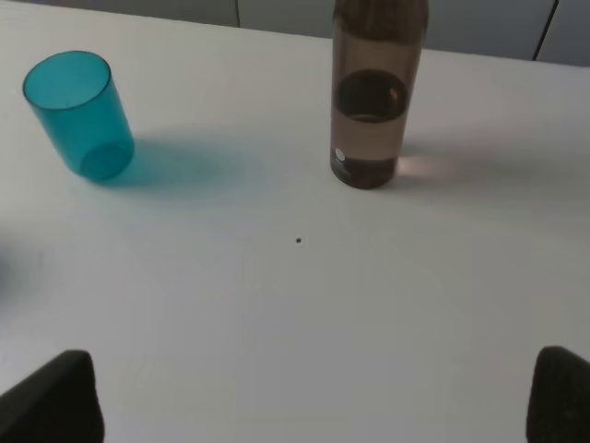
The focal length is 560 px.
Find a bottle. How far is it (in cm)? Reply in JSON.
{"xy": [380, 34], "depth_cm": 36.1}
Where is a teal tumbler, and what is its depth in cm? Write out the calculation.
Location: (70, 91)
Edges: (48, 136), (117, 95)
Apparent span = sqrt((117 - 48)^2 + (136 - 95)^2) = 80 px
Real span ≈ 6.5 cm
Depth = focal length * real span / apparent span = 560 * 6.5 / 80 = 45.5 cm
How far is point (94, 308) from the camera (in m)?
0.439
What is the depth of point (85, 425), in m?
0.121
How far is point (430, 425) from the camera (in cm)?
38.6
